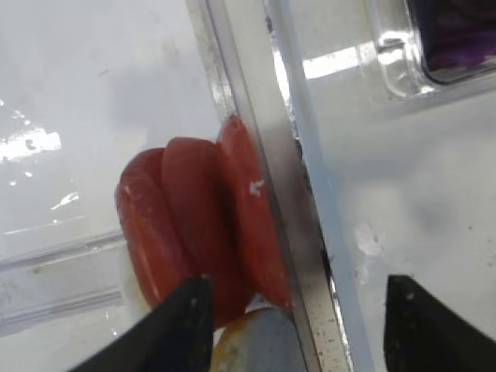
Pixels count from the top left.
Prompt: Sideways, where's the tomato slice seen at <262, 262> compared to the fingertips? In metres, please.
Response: 0.013 metres to the left

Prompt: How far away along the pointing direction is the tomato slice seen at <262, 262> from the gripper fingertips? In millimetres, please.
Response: 48 millimetres

